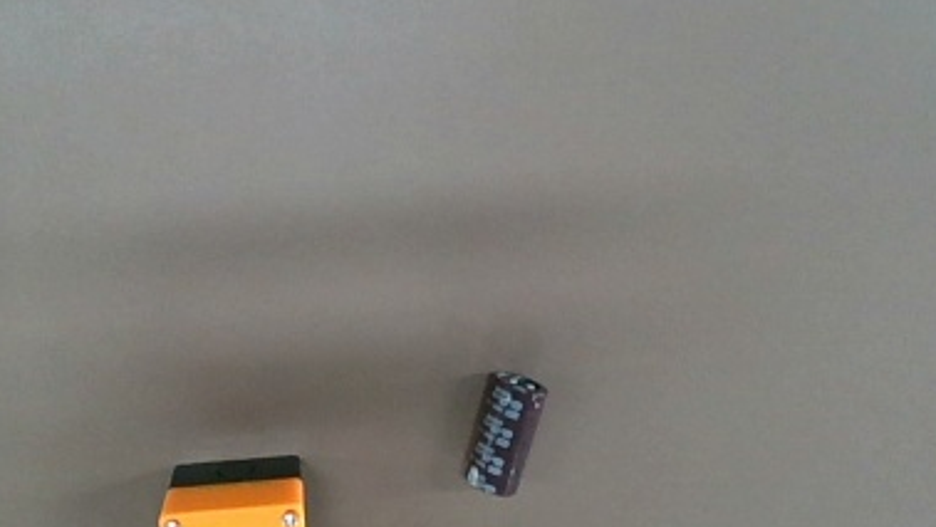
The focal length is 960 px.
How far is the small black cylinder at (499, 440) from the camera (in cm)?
52.7
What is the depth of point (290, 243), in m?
0.510
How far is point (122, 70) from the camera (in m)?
0.487
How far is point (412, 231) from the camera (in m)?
0.513
